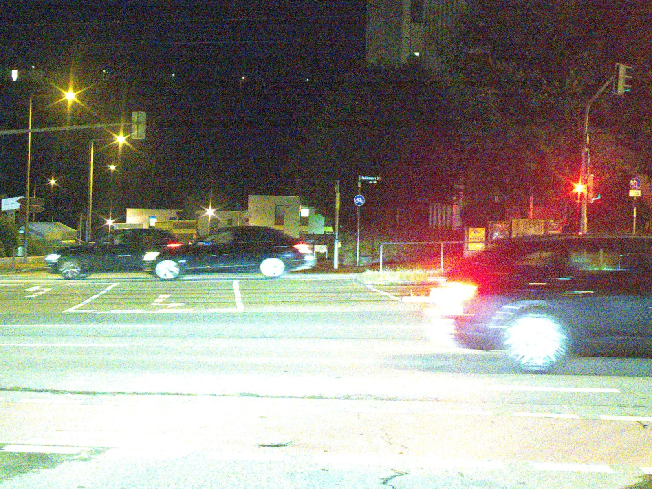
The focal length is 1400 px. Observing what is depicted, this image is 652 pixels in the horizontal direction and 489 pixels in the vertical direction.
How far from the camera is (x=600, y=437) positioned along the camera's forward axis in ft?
34.9

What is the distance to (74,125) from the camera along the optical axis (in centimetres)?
5228

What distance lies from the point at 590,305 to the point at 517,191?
3692 centimetres

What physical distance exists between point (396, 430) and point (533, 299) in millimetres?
4312

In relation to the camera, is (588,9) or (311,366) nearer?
(311,366)

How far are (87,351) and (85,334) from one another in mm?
2510

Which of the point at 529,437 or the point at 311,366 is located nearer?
the point at 529,437

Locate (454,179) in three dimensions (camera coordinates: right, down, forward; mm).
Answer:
(5366, -2714, 58544)

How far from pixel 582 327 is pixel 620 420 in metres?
3.04

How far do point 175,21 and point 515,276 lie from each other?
14.6 metres

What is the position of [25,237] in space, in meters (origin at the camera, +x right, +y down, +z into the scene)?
(-14.85, -0.35, 68.84)

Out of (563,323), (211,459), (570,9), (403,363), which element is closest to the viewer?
(211,459)

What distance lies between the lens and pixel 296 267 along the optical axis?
3657cm

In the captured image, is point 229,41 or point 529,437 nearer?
point 529,437

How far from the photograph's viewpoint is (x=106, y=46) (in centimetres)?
3128

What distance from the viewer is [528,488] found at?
27.8 ft

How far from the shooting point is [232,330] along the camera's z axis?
19.8m

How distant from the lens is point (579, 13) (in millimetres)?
51996

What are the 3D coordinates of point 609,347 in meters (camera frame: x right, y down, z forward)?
(2.93, 1.06, 14.49)

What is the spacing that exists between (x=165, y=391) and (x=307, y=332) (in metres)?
6.58

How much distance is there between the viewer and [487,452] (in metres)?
9.70

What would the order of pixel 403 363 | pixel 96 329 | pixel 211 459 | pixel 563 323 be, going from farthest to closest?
pixel 96 329 → pixel 403 363 → pixel 563 323 → pixel 211 459

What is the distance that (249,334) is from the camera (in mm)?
19212
